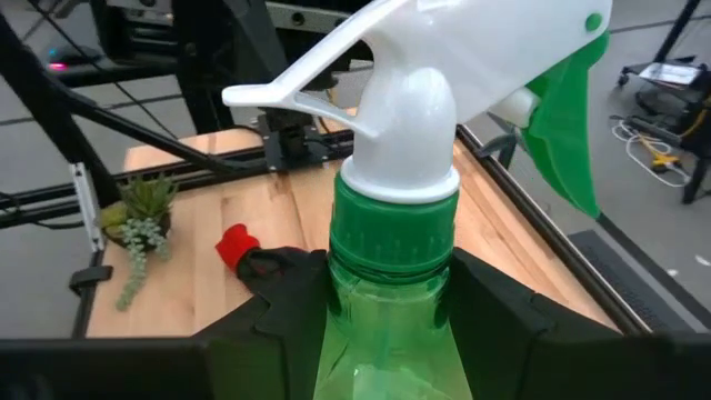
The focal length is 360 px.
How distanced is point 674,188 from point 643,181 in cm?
14.2

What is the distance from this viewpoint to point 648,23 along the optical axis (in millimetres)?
3319

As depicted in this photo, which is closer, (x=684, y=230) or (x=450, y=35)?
(x=450, y=35)

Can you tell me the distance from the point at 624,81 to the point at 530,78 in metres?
3.341

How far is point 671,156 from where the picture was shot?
2019mm

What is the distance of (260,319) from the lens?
63 mm

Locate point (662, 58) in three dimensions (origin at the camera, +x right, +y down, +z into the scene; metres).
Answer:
(2.249, -1.044, 2.580)

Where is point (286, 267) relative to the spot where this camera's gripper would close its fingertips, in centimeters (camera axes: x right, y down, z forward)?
(-10.8, 7.7, 41.9)

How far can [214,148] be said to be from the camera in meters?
0.803

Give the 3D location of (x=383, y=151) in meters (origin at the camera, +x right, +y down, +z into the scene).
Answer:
(0.007, -0.011, 0.076)

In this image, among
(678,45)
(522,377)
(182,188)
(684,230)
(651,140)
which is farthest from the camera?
(678,45)

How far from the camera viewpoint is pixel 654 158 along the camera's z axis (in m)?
2.027

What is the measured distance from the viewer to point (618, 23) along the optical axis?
333.1 cm

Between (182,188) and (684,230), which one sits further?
(684,230)

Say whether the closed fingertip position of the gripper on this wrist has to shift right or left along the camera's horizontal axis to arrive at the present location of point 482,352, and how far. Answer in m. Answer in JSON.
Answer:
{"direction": "right", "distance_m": 0.018}

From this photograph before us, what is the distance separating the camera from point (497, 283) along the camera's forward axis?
3.12 inches

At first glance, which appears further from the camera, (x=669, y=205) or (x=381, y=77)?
(x=669, y=205)

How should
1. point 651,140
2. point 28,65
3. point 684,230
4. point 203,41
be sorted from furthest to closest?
point 651,140 → point 684,230 → point 28,65 → point 203,41

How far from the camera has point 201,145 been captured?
0.813 meters

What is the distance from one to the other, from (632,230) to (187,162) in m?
1.944

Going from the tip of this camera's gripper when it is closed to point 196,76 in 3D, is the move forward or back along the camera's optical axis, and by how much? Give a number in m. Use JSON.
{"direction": "forward", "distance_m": 0.044}

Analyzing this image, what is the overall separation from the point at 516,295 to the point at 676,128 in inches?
114.59

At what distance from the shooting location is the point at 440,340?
0.093 m

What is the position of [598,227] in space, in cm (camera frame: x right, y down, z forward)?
(118.7, 12.0, 172.0)

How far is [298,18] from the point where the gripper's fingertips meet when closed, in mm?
121

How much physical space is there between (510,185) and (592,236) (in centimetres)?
30.3

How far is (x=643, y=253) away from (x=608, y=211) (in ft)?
0.862
